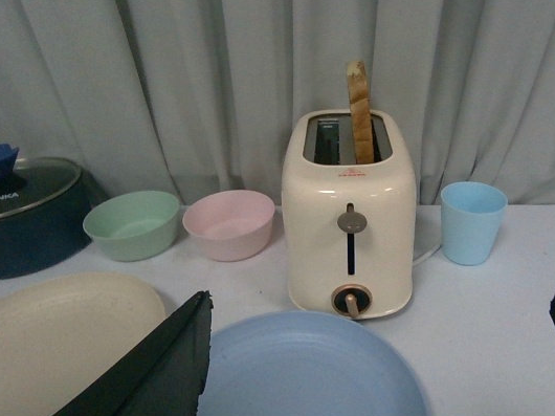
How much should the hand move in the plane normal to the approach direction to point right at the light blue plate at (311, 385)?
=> You'd move 0.026 metres to the left and 0.254 metres down.
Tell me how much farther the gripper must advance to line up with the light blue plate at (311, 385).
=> 0.159 metres.
